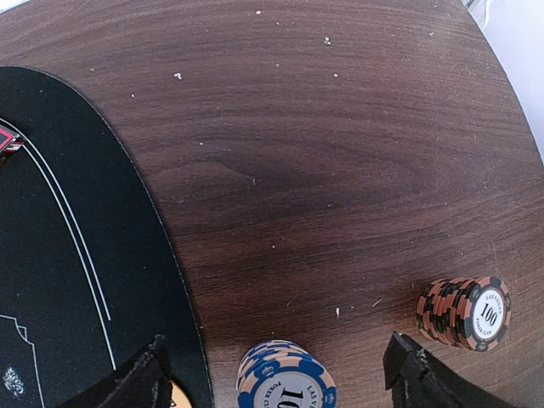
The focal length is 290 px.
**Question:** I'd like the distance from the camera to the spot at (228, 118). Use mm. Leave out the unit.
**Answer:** 165

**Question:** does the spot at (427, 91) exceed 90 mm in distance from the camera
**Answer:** Yep

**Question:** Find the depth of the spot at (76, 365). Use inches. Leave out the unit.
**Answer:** 4.5

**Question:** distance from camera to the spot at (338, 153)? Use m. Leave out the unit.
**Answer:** 0.168

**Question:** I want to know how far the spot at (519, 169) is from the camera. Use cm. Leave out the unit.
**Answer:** 19.3

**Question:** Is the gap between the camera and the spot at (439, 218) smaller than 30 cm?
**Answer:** Yep

